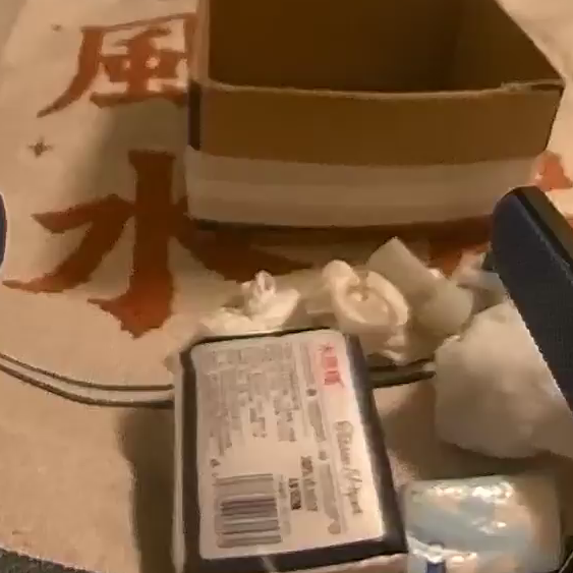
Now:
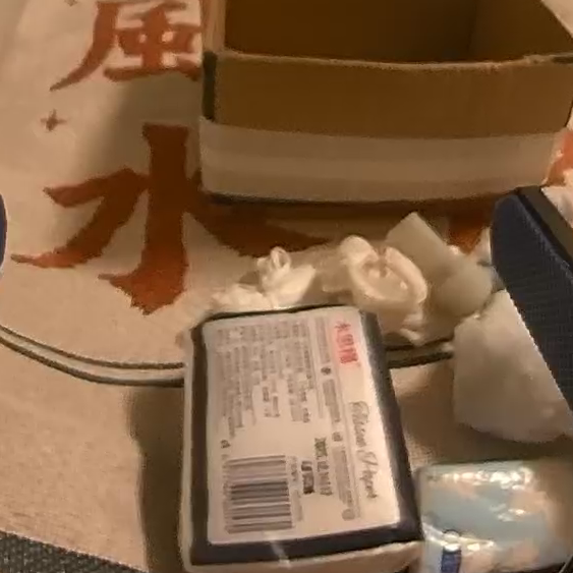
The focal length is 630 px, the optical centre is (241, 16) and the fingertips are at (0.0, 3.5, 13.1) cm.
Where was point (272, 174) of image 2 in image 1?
[256, 200]
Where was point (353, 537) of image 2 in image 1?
[340, 551]
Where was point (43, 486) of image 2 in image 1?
[39, 504]
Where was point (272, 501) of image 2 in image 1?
[261, 516]
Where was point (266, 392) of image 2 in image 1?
[253, 413]
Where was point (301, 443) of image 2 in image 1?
[288, 461]
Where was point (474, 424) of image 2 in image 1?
[456, 441]
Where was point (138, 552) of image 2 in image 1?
[133, 566]
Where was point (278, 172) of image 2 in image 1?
[262, 198]
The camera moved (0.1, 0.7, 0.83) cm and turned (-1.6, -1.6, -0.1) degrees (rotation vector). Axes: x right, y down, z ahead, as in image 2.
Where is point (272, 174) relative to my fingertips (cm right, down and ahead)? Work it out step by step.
Match in image 1: (256, 200)
Lens distortion: small
With the camera's turn undone = (256, 200) rotated by (1.6, 1.6, 0.1) degrees = (273, 181)
Disparity in y = 181 - 174 = 7 px, too small to triangulate
Depth by eye ≈ 33.3 cm
Right of the camera ≈ 1.7 cm
Down from the camera ≈ 8.5 cm
Offset = (right, down, depth) - fingertips = (1.7, 8.5, 33.3) - (0.0, 3.5, 13.1) = (1.7, 5.0, 20.2) cm
If I closed now, would that point be between the fingertips? no
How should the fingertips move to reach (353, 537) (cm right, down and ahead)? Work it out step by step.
Match in image 1: (340, 551)
Lens distortion: too large to triangulate
Depth by eye ≈ 14.9 cm
Right of the camera ≈ 3.6 cm
Down from the camera ≈ 16.9 cm
Offset = (right, down, depth) - fingertips = (3.6, 16.9, 14.9) - (0.0, 3.5, 13.1) = (3.6, 13.4, 1.8) cm
If I closed now, would that point be between the fingertips? no
